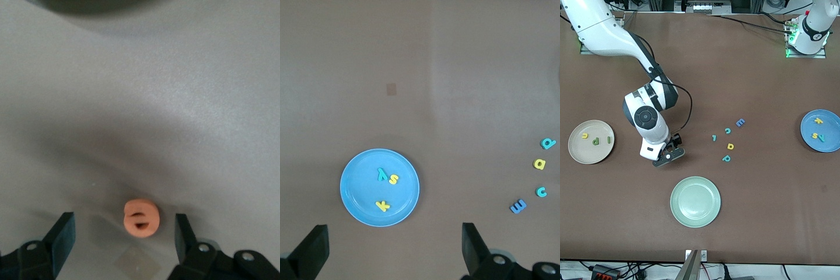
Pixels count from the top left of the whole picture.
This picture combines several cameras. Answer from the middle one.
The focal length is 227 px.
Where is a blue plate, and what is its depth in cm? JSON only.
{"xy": [353, 200], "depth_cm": 57.6}
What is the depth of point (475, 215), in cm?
58.4
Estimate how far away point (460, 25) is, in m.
0.55
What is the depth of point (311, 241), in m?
0.13
